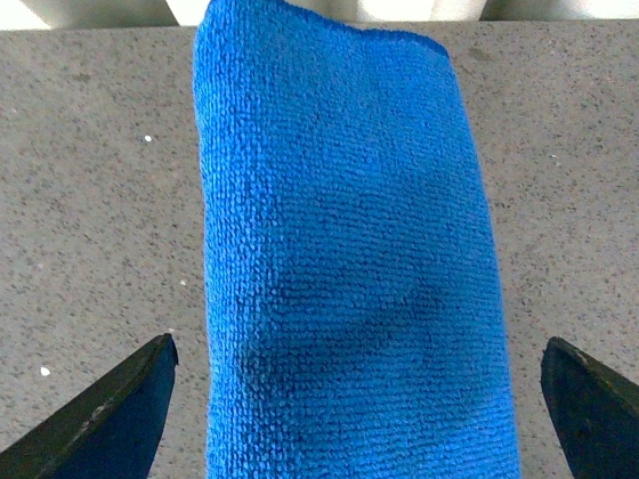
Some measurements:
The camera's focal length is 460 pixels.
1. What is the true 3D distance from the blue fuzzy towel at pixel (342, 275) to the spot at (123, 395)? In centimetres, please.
~6.9 centimetres
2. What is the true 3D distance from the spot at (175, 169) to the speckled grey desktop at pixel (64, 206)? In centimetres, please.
~8.0 centimetres
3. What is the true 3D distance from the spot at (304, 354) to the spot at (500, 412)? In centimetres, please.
~7.1 centimetres
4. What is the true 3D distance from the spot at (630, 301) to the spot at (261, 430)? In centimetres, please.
~25.7 centimetres
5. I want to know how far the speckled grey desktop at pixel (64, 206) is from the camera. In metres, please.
~0.308 metres
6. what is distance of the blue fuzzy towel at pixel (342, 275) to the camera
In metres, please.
~0.131 metres
